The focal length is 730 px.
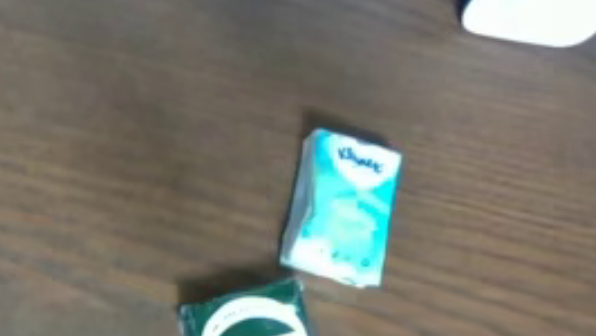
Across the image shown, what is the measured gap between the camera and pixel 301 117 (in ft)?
1.400

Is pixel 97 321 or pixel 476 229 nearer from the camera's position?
pixel 97 321

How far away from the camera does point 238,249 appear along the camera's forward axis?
1.289ft

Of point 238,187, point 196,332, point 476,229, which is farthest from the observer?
point 476,229

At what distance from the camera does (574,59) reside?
1.607 ft

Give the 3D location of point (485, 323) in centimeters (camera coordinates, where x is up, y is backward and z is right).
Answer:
(-9.1, -41.7, 10.8)

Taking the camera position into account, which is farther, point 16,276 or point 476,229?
point 476,229

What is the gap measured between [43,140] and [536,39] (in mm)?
305

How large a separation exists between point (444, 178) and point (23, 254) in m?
0.242

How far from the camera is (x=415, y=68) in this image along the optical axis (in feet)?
1.497

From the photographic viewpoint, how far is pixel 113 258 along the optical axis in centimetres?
37.4

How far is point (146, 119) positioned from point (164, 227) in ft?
0.200

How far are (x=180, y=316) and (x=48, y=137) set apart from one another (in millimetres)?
119

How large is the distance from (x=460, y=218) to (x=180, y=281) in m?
0.169

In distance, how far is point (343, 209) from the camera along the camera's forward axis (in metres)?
0.379

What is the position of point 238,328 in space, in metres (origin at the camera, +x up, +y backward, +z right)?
(-0.080, -0.354, -0.030)

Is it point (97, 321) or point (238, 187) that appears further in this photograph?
point (238, 187)

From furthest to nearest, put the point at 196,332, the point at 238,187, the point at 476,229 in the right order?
1. the point at 476,229
2. the point at 238,187
3. the point at 196,332

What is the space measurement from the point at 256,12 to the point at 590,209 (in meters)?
0.237

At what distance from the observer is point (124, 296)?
0.370 meters

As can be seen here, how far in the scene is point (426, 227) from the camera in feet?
1.398

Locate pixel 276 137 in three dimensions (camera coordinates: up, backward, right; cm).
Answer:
(1.6, -41.9, -1.3)

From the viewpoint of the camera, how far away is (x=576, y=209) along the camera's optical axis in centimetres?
45.6
